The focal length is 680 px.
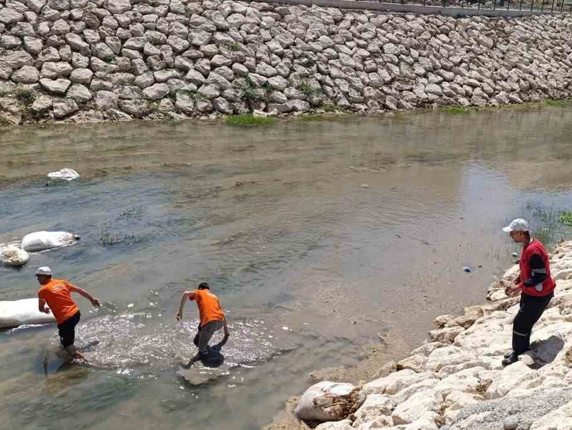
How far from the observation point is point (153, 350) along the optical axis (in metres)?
8.81

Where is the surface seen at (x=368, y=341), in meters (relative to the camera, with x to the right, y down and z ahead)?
(1.13, 1.74, 9.27)

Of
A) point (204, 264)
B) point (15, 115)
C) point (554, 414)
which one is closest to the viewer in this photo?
point (554, 414)

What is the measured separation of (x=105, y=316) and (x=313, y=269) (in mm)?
3532

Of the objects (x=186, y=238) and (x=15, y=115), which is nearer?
(x=186, y=238)

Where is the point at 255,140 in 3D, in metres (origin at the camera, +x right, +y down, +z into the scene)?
(-0.87, -2.18, 20.10)

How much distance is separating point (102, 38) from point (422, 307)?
1631cm

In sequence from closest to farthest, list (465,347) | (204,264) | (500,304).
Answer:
(465,347), (500,304), (204,264)

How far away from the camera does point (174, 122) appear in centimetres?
2129

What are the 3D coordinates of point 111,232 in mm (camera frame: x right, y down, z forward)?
(-3147, 312, 12556)

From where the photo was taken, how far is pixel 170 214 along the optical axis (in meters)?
13.7

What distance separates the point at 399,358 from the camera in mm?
8827

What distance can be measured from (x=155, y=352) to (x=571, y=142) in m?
18.9

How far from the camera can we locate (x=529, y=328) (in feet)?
22.6

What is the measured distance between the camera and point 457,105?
91.4ft

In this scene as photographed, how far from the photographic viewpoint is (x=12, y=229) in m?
12.4

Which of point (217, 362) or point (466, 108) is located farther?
point (466, 108)

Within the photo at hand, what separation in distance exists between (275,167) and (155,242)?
19.1 ft

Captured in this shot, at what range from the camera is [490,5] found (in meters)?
37.3

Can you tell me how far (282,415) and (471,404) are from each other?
2.48 meters

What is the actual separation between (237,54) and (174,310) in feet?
52.1

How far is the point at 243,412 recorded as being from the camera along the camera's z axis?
7702 millimetres
